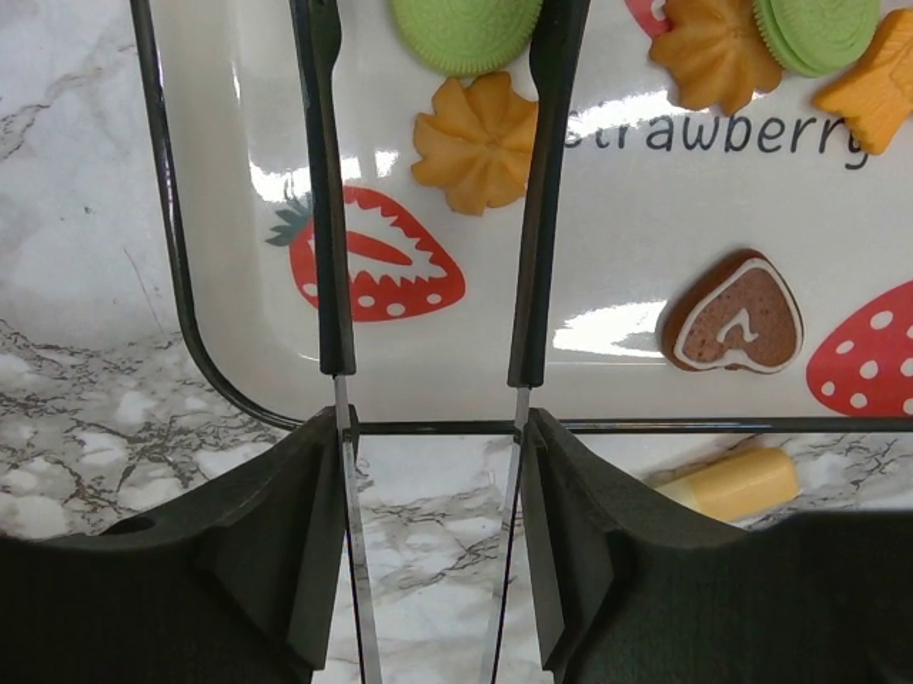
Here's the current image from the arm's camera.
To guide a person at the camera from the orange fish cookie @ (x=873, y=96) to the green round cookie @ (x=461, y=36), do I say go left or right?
left
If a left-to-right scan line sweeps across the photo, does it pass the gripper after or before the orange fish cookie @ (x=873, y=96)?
before
